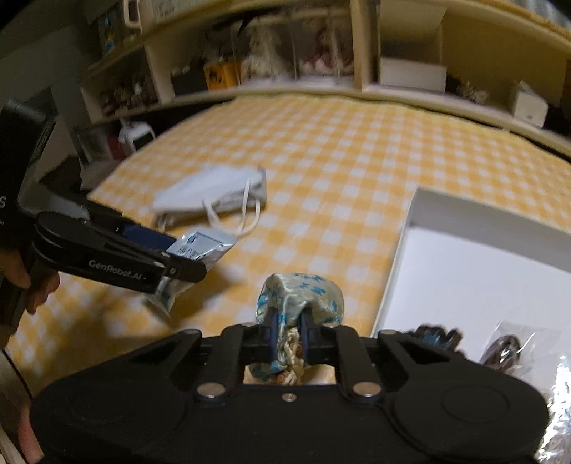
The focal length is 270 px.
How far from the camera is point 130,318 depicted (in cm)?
23.6

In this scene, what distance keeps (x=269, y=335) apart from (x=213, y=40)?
85.6 centimetres

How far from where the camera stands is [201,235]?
0.759ft

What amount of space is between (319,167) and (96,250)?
31.5cm

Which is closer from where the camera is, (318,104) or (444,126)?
(444,126)

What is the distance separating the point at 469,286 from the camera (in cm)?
21.7

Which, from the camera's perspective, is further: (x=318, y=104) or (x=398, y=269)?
(x=318, y=104)

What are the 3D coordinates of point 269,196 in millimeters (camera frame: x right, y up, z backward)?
(-29, 68, -343)

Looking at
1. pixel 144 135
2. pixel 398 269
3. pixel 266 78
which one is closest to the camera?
pixel 398 269

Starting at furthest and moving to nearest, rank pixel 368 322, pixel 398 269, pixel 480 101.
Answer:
pixel 480 101 > pixel 398 269 > pixel 368 322

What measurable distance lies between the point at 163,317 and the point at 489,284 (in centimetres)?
33.0

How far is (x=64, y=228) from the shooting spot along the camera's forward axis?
106 millimetres

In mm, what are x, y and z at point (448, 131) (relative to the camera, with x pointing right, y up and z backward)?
(301, 224, -409)

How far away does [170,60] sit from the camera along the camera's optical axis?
715 mm

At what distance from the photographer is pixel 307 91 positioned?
0.58 metres

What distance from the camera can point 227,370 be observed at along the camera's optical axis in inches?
2.47

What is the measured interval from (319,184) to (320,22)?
542mm

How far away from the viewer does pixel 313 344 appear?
0.09 metres

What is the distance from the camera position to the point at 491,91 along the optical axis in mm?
507

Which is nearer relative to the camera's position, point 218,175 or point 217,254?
point 217,254

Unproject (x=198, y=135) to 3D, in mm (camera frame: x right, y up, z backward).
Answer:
(-192, 235, -494)

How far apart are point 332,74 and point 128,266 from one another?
66.5cm

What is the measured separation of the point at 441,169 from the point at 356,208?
0.544 feet
